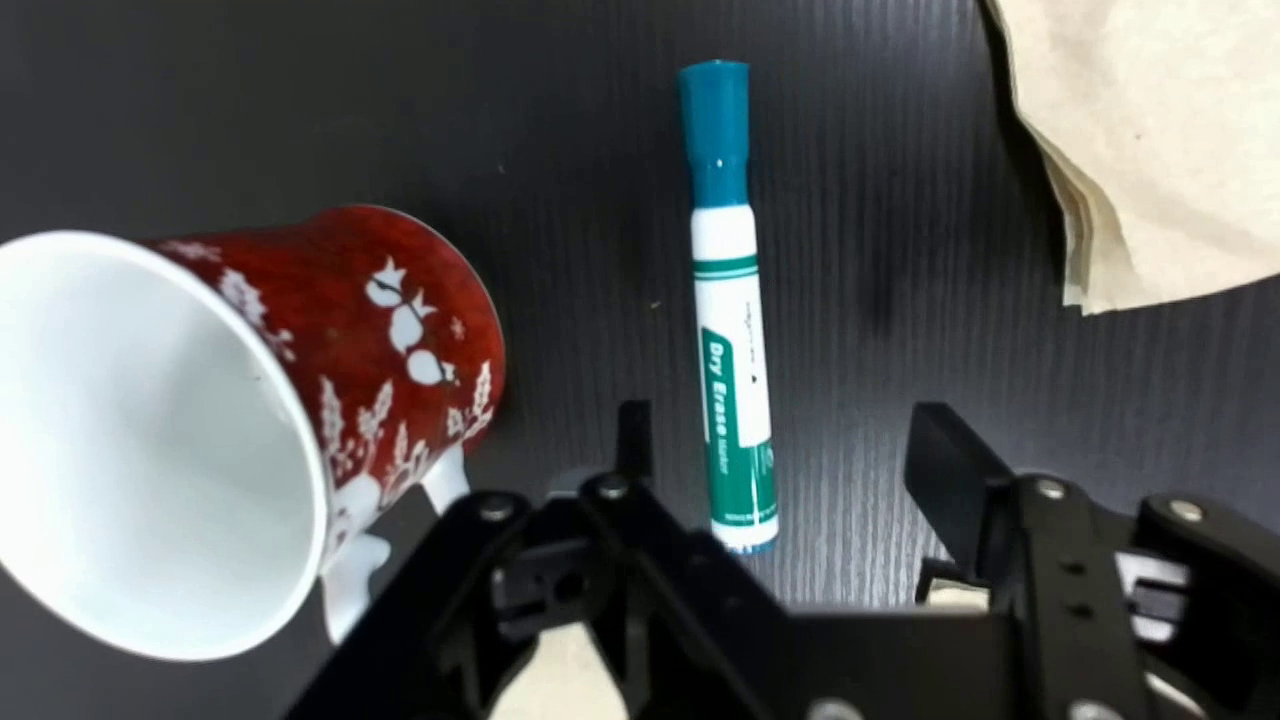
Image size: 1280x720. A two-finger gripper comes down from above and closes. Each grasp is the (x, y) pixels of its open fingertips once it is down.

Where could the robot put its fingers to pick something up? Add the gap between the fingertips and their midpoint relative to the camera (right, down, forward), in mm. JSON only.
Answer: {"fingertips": [[671, 317], [808, 307]], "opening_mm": 38, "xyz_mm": [26, -14, 205]}

